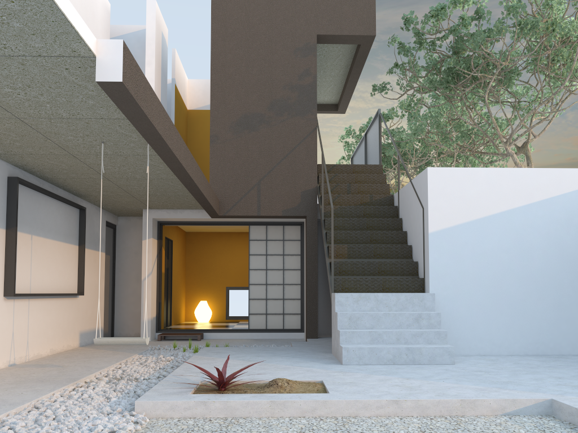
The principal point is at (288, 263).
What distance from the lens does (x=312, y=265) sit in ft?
26.3

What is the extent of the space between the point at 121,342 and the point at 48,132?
194 cm

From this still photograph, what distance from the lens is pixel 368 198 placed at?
7.64 m

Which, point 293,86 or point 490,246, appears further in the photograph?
point 293,86

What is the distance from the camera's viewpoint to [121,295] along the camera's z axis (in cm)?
903

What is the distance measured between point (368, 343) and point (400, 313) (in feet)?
1.76

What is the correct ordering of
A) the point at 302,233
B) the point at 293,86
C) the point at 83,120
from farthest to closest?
the point at 302,233 → the point at 293,86 → the point at 83,120

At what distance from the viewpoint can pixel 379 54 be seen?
67.3 feet

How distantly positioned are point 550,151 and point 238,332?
1516cm

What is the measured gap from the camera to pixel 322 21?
8270 mm

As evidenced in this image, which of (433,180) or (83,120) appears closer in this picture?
(83,120)

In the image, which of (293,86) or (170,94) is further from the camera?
(170,94)

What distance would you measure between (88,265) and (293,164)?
11.8ft

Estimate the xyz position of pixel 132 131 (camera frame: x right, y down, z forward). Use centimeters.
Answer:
(-135, -114, 428)

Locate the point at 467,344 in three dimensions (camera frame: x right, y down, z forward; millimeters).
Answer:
(2102, 953, 5883)

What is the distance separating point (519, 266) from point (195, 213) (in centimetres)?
501

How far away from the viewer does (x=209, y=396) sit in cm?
355

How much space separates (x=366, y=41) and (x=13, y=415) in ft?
25.3

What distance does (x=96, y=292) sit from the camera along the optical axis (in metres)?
8.01

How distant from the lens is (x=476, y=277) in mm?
5933

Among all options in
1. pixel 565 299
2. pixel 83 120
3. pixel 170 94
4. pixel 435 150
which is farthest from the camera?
pixel 435 150

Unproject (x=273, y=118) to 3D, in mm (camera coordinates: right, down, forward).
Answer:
(-254, -2381, 8148)

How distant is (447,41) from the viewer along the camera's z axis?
19865mm
